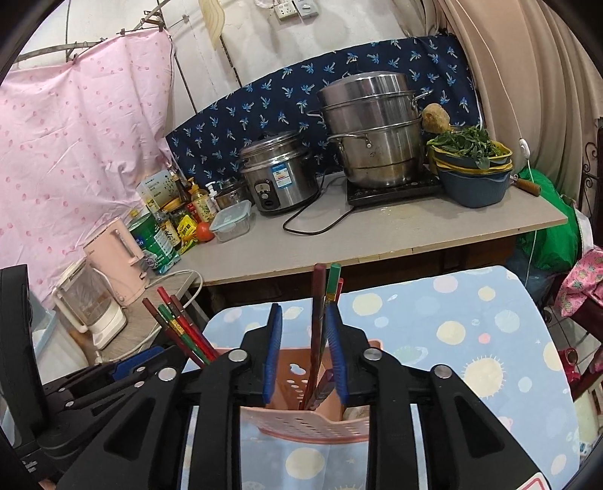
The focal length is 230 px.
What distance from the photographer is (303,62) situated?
0.690 metres

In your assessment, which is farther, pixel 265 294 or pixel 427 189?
pixel 265 294

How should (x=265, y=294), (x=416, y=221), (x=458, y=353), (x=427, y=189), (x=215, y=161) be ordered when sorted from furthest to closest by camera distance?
(x=215, y=161) > (x=265, y=294) > (x=427, y=189) > (x=416, y=221) > (x=458, y=353)

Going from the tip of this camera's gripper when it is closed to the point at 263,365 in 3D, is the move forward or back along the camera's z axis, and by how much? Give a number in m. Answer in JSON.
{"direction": "back", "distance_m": 0.052}

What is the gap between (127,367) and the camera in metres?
0.126

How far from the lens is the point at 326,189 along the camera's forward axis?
88.3cm

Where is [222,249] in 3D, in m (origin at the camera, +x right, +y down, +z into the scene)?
(-0.264, -0.013, 0.732)

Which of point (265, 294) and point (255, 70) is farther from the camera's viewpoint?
point (255, 70)

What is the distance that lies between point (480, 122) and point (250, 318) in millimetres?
1005

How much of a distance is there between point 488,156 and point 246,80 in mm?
1018

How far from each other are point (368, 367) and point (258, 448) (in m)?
0.295

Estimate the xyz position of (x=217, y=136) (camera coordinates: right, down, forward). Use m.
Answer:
(-0.396, -0.542, 0.934)

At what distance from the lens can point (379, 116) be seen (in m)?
0.483

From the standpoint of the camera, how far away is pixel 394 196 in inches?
23.25

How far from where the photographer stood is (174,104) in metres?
0.929

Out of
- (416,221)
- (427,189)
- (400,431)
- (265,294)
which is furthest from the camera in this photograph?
(265,294)

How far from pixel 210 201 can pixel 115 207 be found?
0.430 meters

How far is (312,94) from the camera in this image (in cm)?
76.5

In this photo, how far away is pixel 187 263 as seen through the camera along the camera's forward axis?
0.738 m

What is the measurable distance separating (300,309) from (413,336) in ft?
0.733

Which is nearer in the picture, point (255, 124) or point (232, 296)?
point (232, 296)

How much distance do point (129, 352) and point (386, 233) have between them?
0.648 meters

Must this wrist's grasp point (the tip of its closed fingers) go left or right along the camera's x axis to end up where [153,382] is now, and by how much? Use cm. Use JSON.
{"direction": "left", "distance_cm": 5.2}

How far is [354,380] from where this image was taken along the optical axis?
6.8 centimetres

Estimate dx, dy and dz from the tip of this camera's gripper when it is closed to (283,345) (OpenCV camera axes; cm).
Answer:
(-3.6, 12.5, 26.0)

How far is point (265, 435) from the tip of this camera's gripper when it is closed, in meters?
0.257

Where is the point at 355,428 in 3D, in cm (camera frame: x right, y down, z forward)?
(5.2, 17.5, 18.1)
